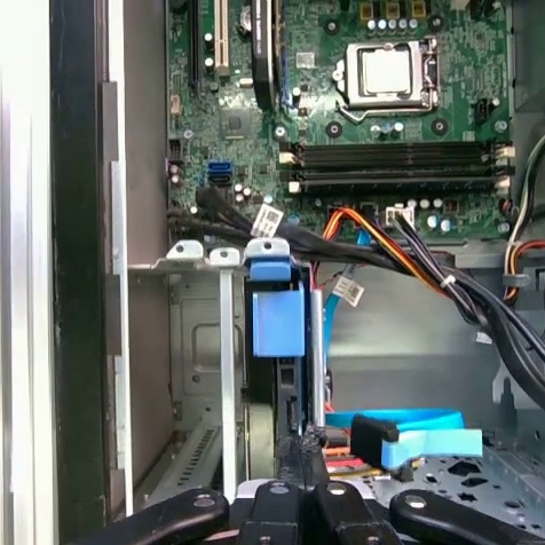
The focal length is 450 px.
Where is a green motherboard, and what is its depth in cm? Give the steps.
Location: (219, 123)
Edge pixels: (168, 120), (508, 120)
Span in the image = 508 - 168 = 340 px
True span ~ 24.3 cm
Depth = focal length * true span / span in the image = 450 * 24.3 / 340 = 32.2 cm
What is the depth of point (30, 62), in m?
0.35
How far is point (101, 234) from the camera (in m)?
0.17
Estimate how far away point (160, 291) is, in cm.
31.5
